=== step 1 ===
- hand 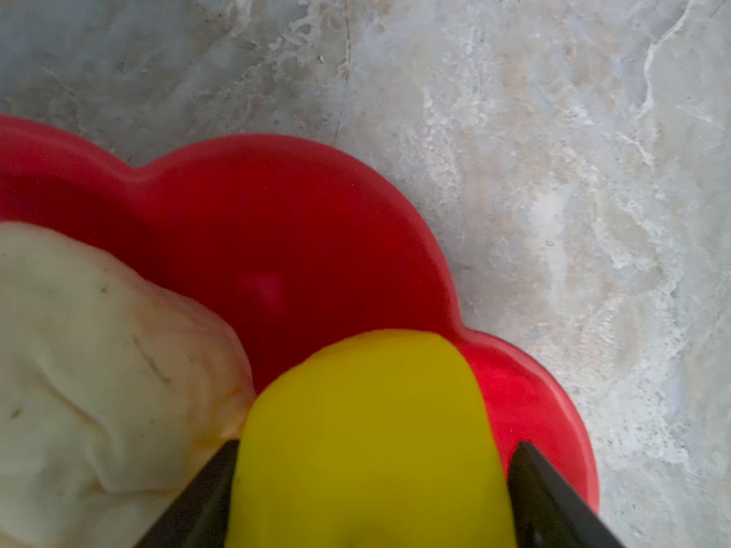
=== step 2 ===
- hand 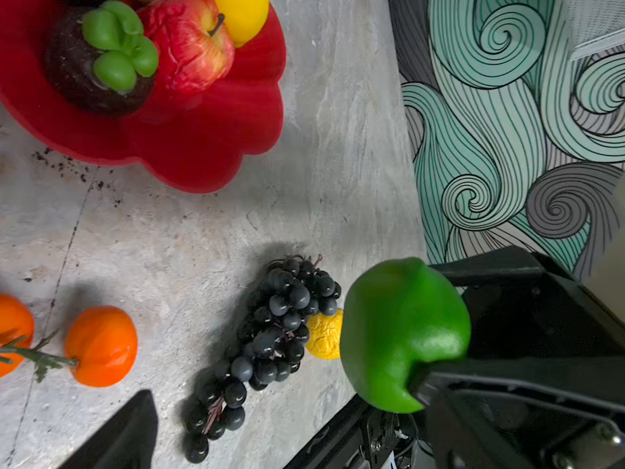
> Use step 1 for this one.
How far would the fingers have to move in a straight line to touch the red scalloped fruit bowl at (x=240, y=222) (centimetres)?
6.3 centimetres
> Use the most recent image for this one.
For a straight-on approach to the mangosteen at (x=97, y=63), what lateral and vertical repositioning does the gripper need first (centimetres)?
Left 10.7 centimetres, up 7.8 centimetres
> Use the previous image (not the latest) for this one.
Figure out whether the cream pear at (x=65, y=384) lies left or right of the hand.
Left
